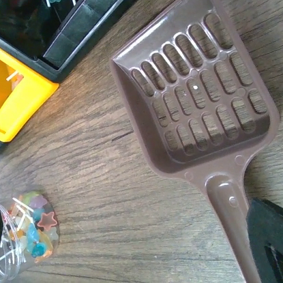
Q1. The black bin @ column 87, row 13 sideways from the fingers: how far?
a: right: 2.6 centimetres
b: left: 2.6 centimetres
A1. b

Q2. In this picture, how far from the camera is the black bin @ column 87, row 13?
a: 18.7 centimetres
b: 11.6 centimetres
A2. a

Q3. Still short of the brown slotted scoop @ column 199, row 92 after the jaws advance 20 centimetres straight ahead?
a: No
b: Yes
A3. a

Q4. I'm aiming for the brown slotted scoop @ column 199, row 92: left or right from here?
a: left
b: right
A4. b

